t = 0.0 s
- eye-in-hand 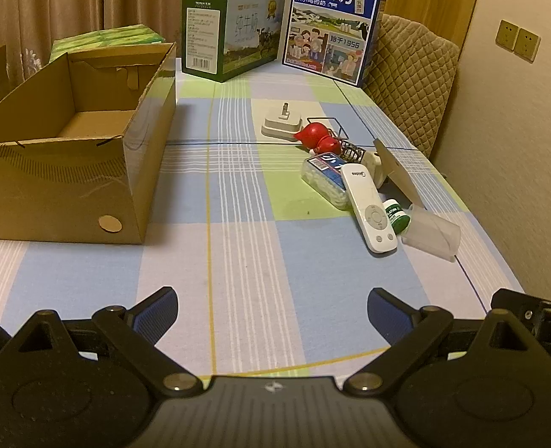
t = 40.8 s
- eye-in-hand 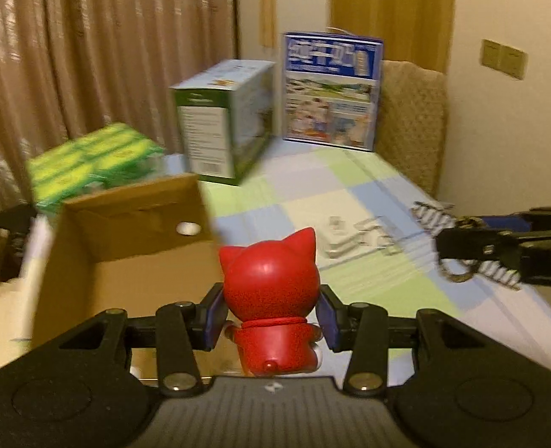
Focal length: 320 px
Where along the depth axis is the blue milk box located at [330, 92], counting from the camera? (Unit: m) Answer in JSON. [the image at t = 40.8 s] {"estimate_m": 0.688}
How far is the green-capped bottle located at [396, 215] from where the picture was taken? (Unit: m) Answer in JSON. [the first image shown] {"estimate_m": 0.358}
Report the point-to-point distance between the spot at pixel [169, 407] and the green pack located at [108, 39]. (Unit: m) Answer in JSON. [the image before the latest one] {"estimate_m": 0.793}
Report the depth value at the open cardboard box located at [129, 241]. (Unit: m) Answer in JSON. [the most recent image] {"estimate_m": 0.457}
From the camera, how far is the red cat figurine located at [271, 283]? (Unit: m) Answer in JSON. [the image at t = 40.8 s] {"estimate_m": 0.128}
